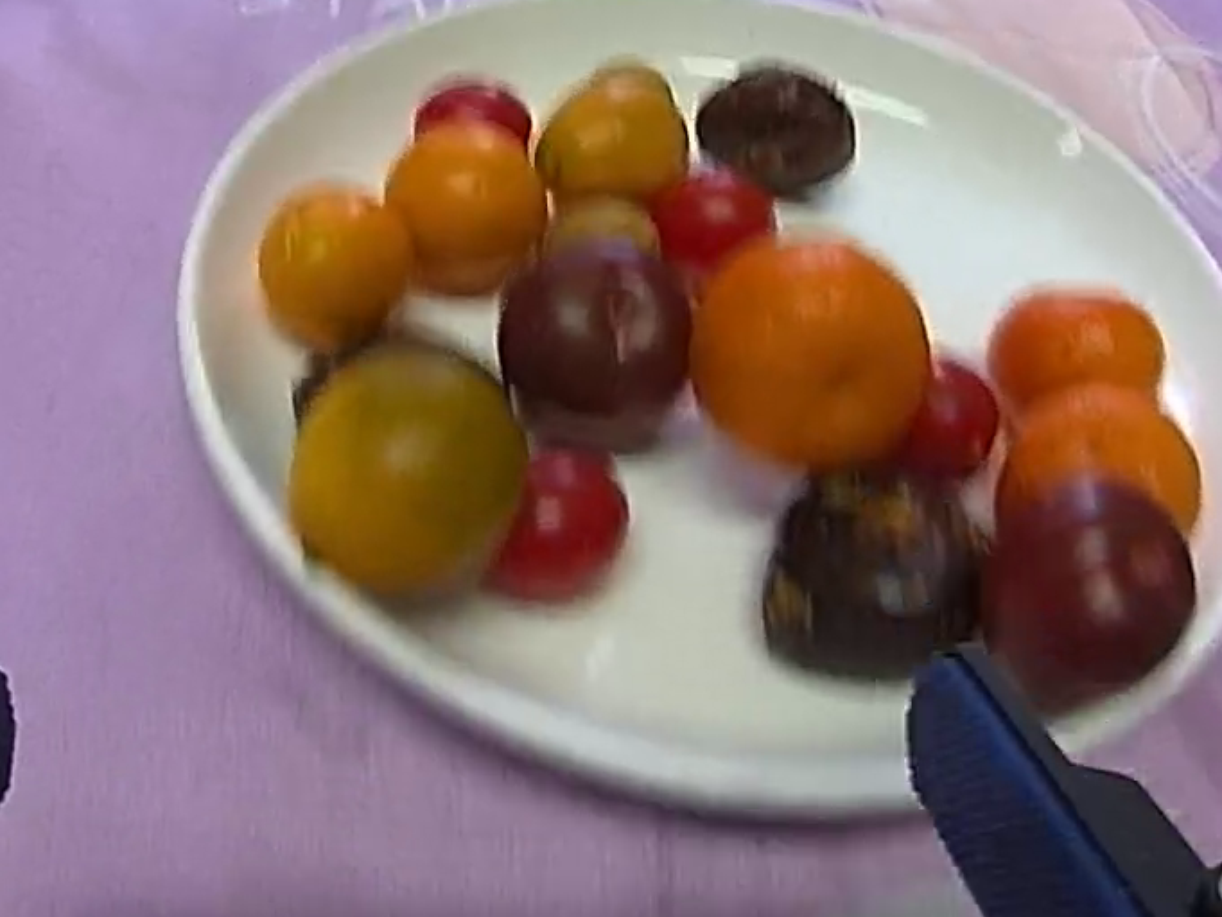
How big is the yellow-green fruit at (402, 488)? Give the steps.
Physical size ≈ 4.3 cm
Edge pixels: (381, 602), (430, 341)
Size in pixels = √((430 - 381)² + (602 - 341)²) = 266 px
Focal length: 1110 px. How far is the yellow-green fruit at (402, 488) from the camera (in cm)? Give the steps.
Depth = focal length · physical size / size in pixels = 1110 · 4.3 / 266 = 17.9 cm
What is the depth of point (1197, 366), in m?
0.228
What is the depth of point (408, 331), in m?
0.256
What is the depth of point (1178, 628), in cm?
14.8
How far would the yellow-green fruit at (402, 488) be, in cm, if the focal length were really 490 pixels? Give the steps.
Depth = focal length · physical size / size in pixels = 490 · 4.3 / 266 = 7.9 cm
